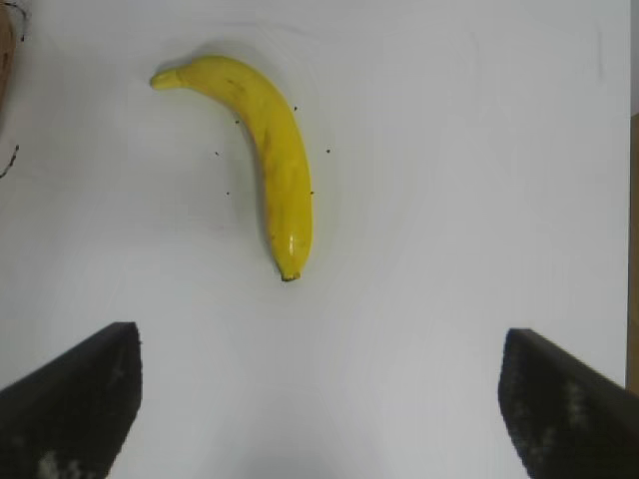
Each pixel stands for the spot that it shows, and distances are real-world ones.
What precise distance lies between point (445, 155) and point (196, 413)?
0.27m

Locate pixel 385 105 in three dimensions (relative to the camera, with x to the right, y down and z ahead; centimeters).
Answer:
(5.1, -10.0, 41.6)

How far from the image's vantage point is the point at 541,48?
0.43 metres

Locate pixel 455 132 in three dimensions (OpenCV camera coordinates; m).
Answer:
(0.107, -0.078, 0.413)

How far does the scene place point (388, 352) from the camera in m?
0.38

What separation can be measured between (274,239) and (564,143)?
0.24 meters

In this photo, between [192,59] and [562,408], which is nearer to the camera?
[562,408]

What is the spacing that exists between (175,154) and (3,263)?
152 mm

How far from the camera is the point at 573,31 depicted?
43.0 cm

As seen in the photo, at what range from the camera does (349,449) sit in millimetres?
372

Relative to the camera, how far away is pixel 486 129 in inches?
16.29

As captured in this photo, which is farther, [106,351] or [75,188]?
[75,188]

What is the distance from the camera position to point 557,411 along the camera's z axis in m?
0.10

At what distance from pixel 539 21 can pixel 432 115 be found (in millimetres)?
123

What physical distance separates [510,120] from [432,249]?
0.12m

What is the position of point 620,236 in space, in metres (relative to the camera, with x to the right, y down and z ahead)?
(0.231, 0.006, 0.401)

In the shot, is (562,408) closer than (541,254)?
Yes

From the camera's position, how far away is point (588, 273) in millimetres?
395

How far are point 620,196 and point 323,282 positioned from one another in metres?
0.24

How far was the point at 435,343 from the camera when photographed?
1.263 feet

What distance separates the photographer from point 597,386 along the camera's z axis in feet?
0.30
